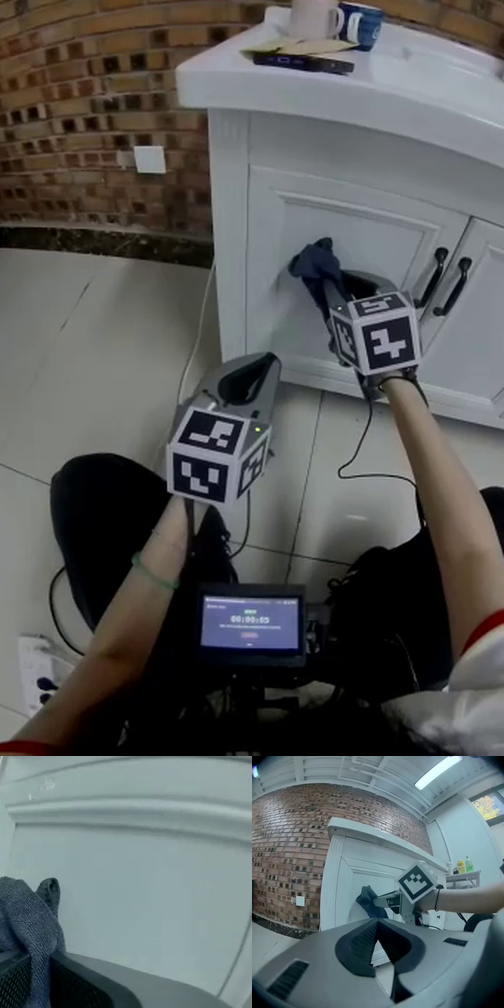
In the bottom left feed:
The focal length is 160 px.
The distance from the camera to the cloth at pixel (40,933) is 9 centimeters.
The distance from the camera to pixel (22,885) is 10 centimeters.
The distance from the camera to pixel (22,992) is 8 centimeters.
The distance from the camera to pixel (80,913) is 12 centimeters.
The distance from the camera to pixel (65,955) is 10 centimeters.
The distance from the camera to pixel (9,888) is 9 centimeters.
